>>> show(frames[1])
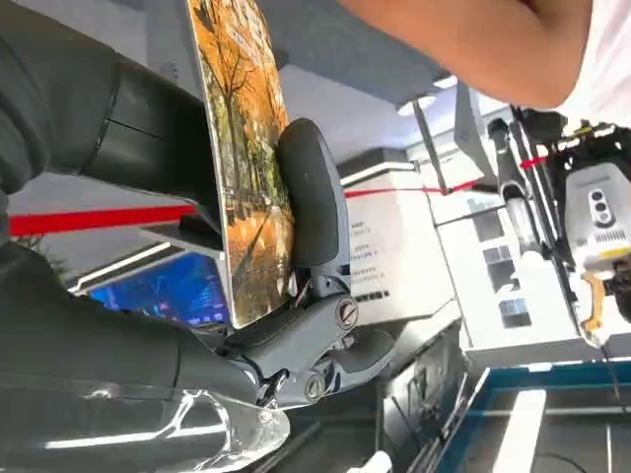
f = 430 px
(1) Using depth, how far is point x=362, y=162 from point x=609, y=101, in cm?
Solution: 508.3 cm.
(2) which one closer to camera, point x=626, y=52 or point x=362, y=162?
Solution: Point x=626, y=52.
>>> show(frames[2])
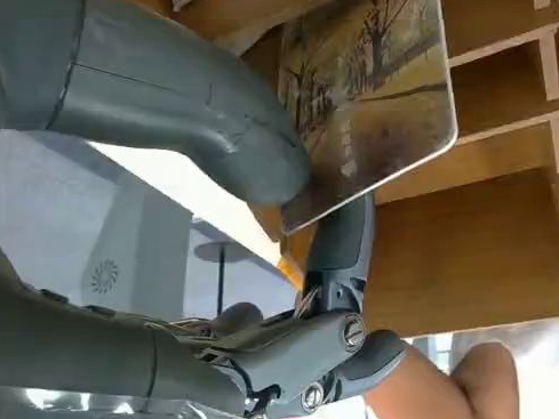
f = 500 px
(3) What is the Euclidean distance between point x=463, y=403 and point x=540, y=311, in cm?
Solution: 55.2 cm.
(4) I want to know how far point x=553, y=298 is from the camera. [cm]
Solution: 17.2 cm.
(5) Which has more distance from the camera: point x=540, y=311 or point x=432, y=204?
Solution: Point x=432, y=204.
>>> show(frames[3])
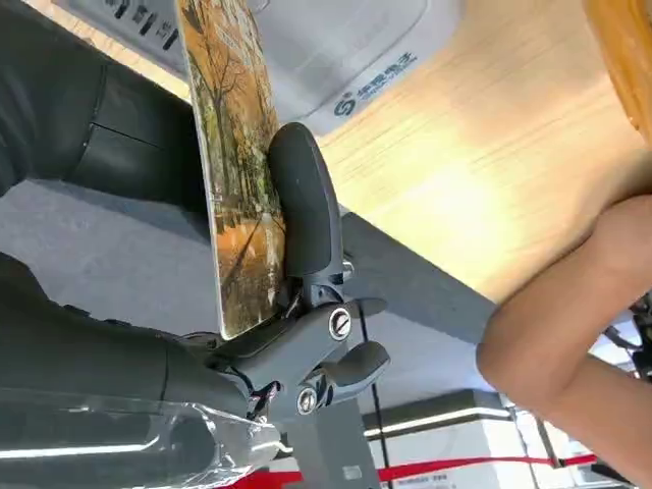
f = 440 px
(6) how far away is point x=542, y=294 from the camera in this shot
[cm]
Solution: 42.2 cm.
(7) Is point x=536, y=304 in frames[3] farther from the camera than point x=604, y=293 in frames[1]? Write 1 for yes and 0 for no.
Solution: 0
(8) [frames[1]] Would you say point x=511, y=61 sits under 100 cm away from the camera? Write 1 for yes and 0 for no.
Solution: 1
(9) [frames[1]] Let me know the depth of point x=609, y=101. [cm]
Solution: 60.4 cm.
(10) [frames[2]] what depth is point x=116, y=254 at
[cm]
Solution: 134.1 cm.
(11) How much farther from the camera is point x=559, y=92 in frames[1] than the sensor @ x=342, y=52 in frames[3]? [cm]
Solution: 43.7 cm.
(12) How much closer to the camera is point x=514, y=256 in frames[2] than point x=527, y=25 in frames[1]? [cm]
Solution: 34.5 cm.
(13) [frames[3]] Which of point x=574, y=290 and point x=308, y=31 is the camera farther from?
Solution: Point x=574, y=290.
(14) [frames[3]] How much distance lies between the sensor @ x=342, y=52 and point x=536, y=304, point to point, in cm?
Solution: 36.4 cm.
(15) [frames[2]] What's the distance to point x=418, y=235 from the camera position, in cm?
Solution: 21.0 cm.
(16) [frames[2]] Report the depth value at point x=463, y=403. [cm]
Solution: 65.1 cm.
